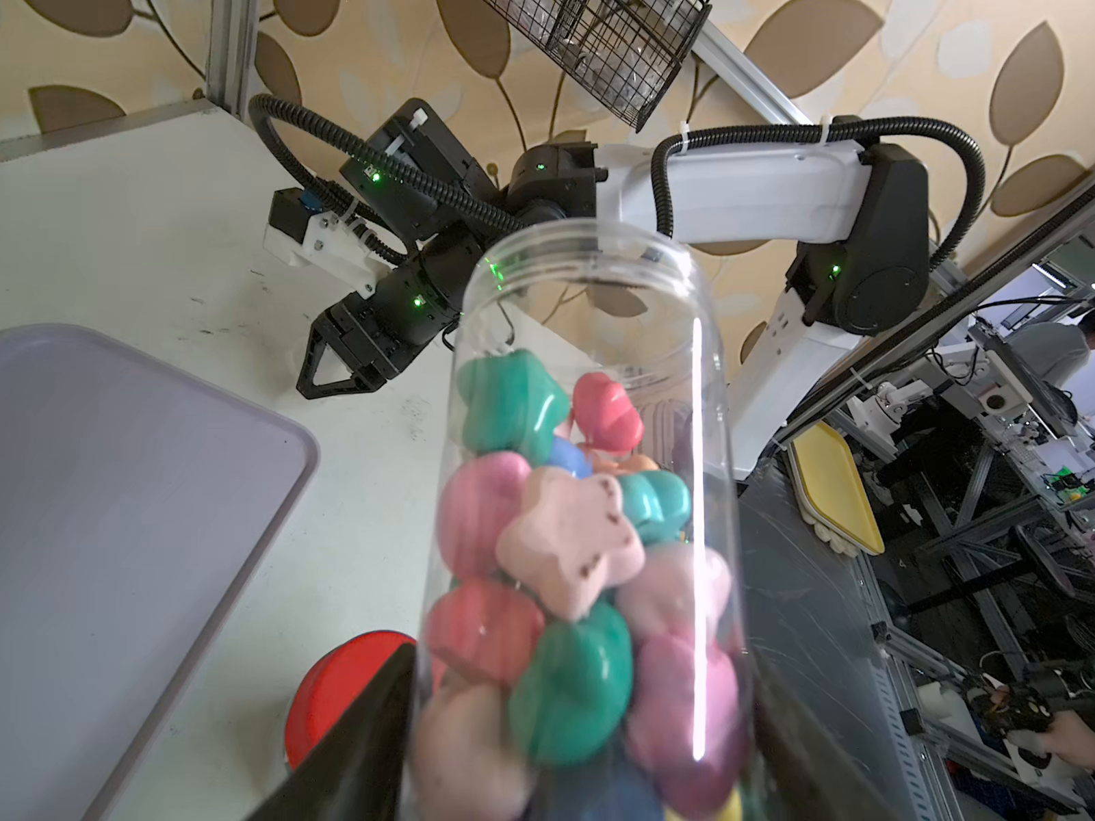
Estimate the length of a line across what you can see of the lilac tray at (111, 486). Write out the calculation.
Real size ~ 29.4 cm
Opposite edges: (120, 343), (120, 787)
Apparent size = 787 - 343 = 444 px
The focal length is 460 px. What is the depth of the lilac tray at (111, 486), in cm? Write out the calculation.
Distance = focal length * real size / apparent size = 460 * 29.4 / 444 = 30.5 cm
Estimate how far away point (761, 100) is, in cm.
56.3
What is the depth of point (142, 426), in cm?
34.7
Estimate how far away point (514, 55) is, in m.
0.59
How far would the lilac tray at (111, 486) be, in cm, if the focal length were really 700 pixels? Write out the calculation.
Distance = focal length * real size / apparent size = 700 * 29.4 / 444 = 46.4 cm
